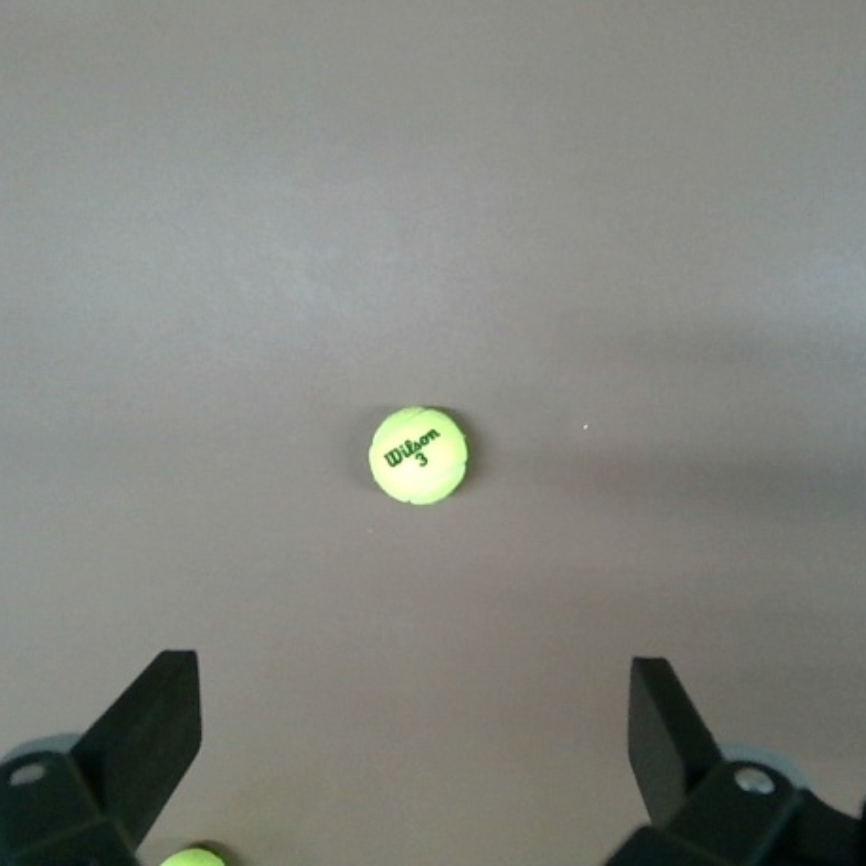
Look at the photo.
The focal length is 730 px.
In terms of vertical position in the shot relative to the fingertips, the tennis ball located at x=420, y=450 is further up.
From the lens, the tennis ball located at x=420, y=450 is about 0.493 m away.
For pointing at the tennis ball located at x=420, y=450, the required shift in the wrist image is up.
